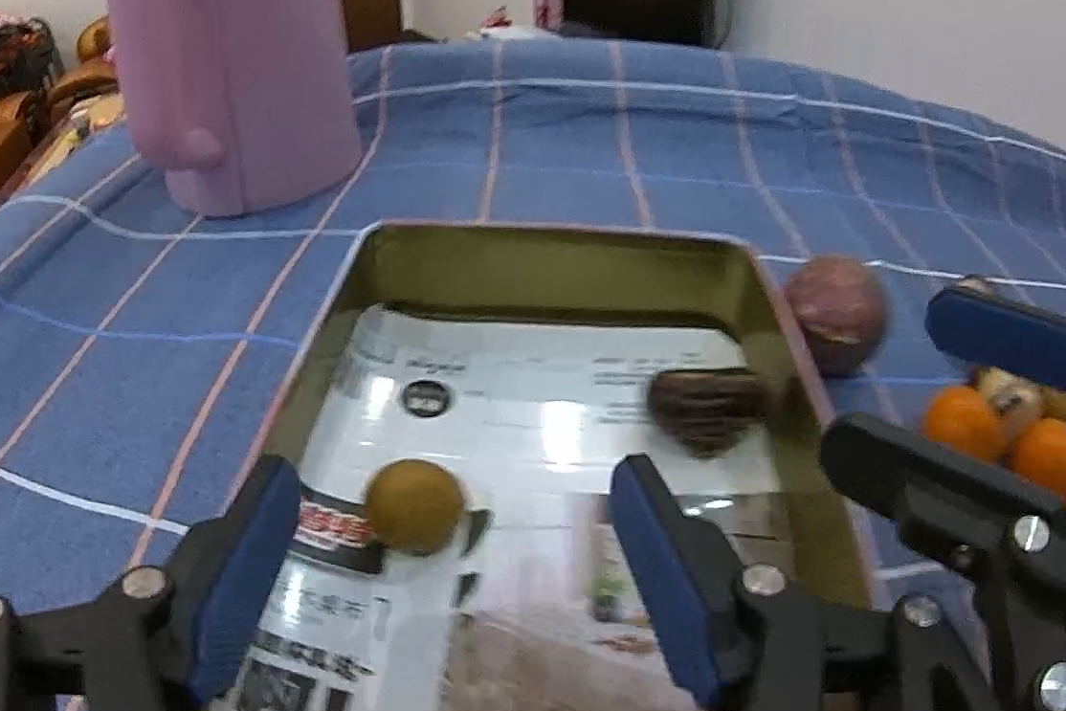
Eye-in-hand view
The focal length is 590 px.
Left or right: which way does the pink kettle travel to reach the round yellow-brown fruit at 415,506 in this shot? right
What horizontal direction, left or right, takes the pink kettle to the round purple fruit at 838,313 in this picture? right
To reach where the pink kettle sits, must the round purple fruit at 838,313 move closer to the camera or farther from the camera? farther
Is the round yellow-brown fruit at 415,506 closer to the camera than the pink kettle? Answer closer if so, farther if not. closer
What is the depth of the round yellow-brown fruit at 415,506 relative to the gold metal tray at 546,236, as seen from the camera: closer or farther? closer
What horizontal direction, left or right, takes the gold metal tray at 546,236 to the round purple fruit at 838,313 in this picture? right
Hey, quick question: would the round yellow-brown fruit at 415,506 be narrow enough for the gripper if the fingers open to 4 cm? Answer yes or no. Yes
